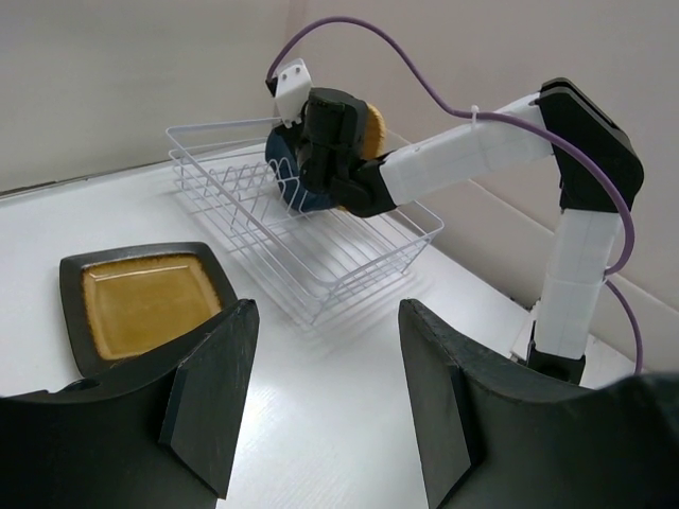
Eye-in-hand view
What's the range from the camera to the point at <41, 235>?
A: 57.3 cm
B: 33.1 cm
C: 99.2 cm
D: 19.1 cm
A: 57.3 cm
Would you say the rack at <340, 248> or the mustard plate at <139, 302> is farther from the camera?
A: the rack
B: the mustard plate
A: the rack
From where this photo was taken, how far away is the point at <248, 119>?
A: 204.3 cm
B: 45.1 cm
C: 434.7 cm
D: 96.0 cm
D: 96.0 cm
Give the depth of the point at <263, 276> relative to the camera.
A: 65.1 cm
B: 30.9 cm
A: 65.1 cm
